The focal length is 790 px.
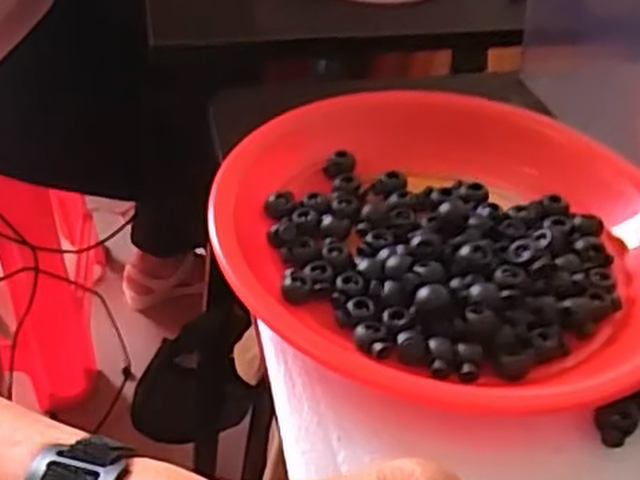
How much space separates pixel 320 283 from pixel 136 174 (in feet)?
2.150

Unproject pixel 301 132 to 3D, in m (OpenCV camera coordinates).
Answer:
(-0.014, -0.063, 0.487)

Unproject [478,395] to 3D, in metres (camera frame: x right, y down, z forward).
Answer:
(0.063, 0.065, 0.350)

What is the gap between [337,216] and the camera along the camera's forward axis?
1.441 feet

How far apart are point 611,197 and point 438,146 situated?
9.3 centimetres

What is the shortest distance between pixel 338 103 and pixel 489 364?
0.194 meters

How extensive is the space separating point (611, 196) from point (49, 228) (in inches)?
28.68

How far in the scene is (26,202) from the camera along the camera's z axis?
96.6cm

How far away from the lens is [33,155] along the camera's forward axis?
974 millimetres

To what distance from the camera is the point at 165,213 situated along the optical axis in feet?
3.533

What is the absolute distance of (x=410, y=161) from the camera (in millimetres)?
487

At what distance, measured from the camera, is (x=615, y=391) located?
363mm

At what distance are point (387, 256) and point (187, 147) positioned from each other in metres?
0.616

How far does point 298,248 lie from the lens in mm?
419

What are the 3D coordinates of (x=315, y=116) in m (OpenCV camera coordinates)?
(-0.005, -0.073, 0.493)

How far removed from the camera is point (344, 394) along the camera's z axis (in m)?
0.354

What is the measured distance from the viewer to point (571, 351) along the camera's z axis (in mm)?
398
